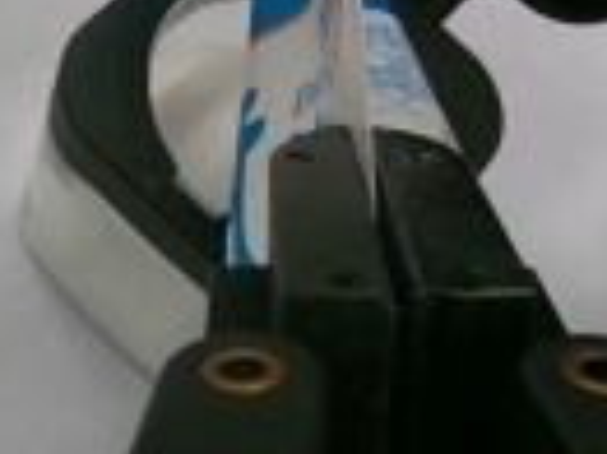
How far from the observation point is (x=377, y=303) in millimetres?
81

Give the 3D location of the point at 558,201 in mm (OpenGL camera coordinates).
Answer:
(76, 8, -306)

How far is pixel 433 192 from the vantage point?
0.099 meters

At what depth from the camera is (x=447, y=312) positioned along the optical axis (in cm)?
8.2

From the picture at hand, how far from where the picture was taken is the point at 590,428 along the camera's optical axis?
6.8 cm

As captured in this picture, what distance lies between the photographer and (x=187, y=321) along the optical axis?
201 millimetres

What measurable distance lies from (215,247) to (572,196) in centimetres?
16.6

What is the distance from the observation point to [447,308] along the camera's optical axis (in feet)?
0.269

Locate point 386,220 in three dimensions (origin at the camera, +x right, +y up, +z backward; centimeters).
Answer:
(0.8, 0.1, -9.7)

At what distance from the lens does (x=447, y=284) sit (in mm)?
83

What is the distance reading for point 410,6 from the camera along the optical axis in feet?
0.685

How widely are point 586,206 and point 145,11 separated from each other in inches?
6.79

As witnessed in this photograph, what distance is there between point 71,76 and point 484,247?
0.352 feet

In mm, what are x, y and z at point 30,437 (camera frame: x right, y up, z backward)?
(-63, -48, -231)

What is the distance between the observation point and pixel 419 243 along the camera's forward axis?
0.089m
